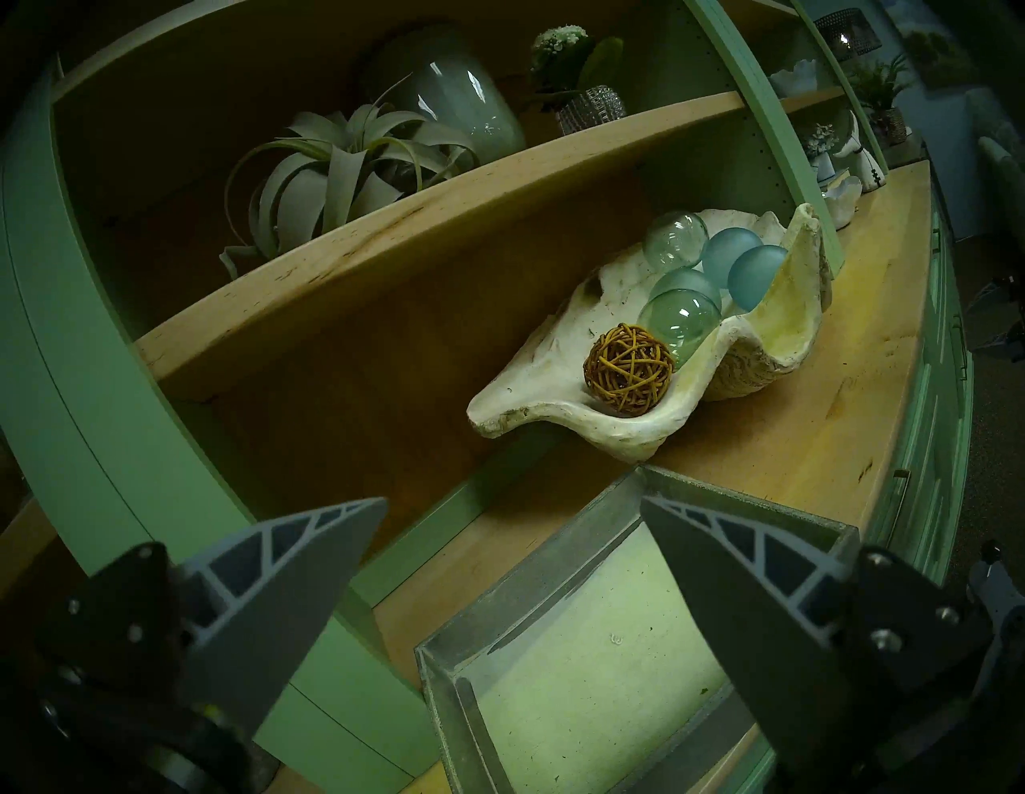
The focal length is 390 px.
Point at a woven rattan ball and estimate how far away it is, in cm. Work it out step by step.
Pixel: (628, 367)
Edge pixels: (604, 402), (653, 337)
Apparent size = sqrt((653 - 604)^2 + (402 - 337)^2) = 81 px
True size: about 7.9 cm
Depth = focal length * true size / apparent size = 390 * 7.9 / 81 = 38.0 cm
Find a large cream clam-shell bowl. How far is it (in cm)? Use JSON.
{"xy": [759, 345], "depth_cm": 30.7}
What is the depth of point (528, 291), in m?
0.648
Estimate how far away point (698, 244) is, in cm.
55.7
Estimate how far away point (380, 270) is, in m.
0.326
